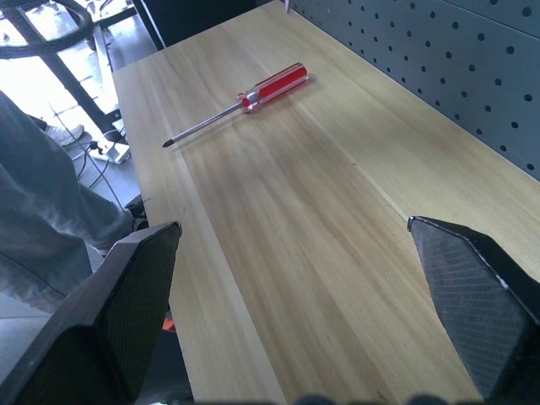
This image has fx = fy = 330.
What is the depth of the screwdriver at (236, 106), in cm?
37.3
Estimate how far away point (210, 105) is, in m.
0.407
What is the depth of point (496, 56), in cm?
23.0
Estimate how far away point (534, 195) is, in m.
0.239
